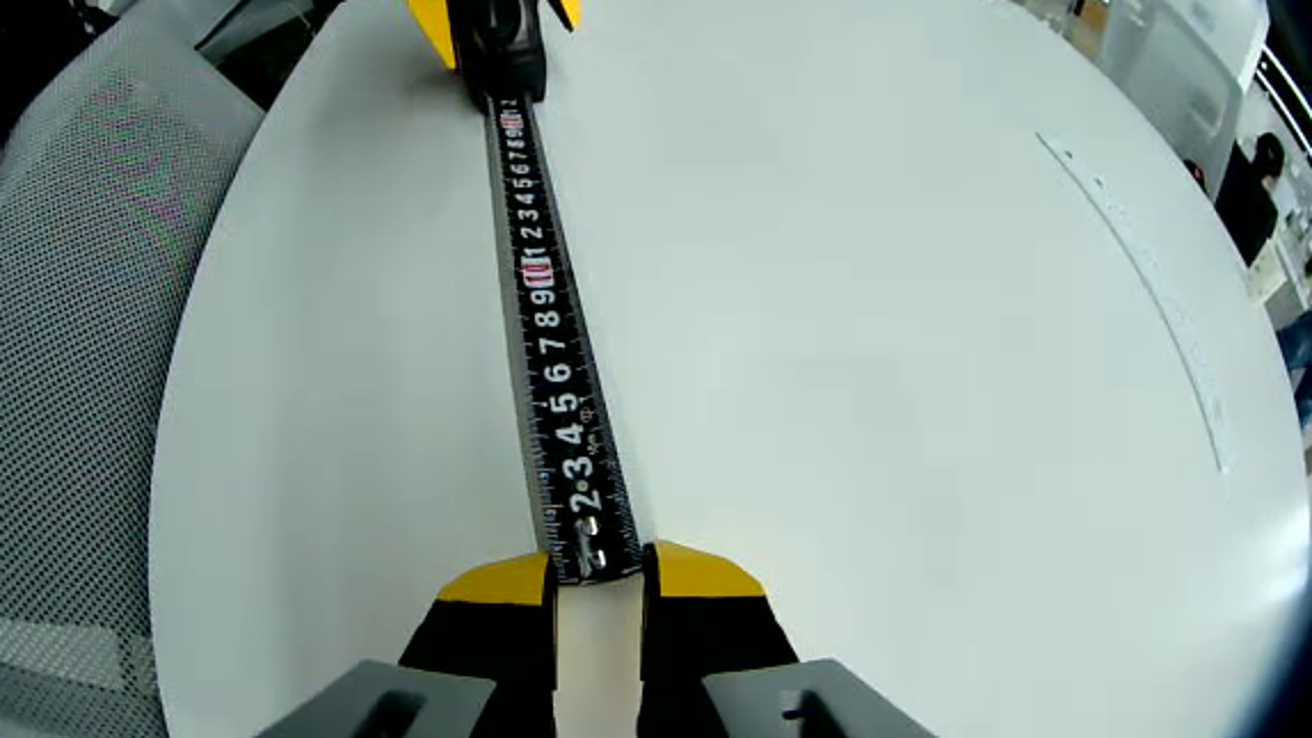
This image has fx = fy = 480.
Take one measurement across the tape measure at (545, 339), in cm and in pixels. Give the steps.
Actual size ≈ 2.5 cm
Edge pixels: (510, 348), (586, 329)
Size in pixels = √((586 - 510)² + (348 - 329)²) = 78 px
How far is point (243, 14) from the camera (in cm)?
84.0
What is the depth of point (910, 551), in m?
0.114
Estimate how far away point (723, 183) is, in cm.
19.5
